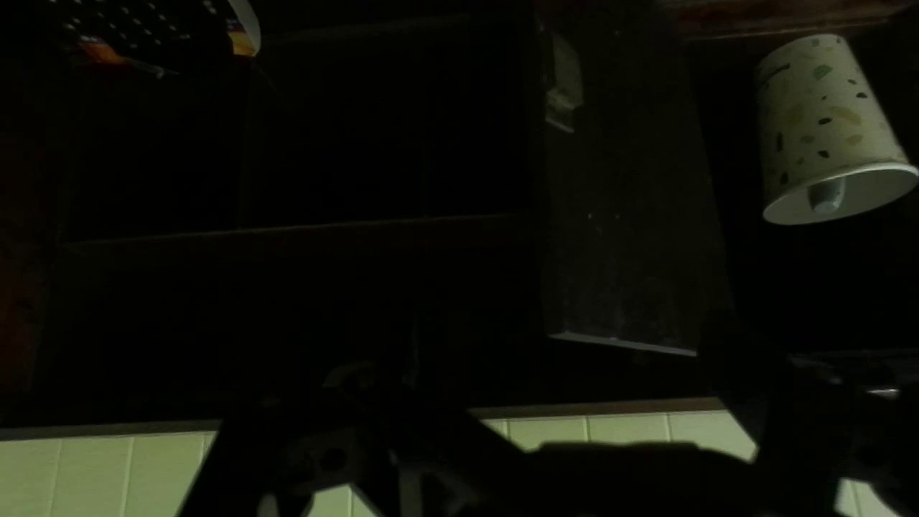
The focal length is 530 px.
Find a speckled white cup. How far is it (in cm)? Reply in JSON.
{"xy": [837, 169], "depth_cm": 31.6}
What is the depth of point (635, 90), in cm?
27.4
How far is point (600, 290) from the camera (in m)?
0.205
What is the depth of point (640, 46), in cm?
29.4
